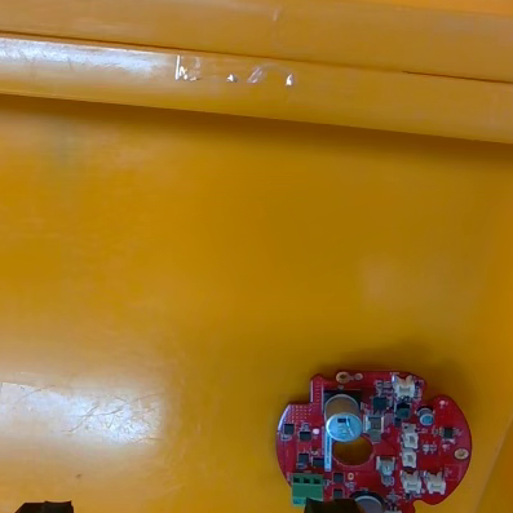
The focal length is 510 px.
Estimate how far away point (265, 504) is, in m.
0.272
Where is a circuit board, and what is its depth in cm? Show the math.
Location: (385, 437)
Opposite edges: (281, 420), (466, 469)
Apparent size = √((466 − 281)² + (469 − 420)²) = 191 px
Physical size ≈ 9.4 cm
Distance from the camera = focal length × physical size / apparent size = 510 × 9.4 / 191 = 25.1 cm
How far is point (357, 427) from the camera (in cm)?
23.3
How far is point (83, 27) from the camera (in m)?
0.133
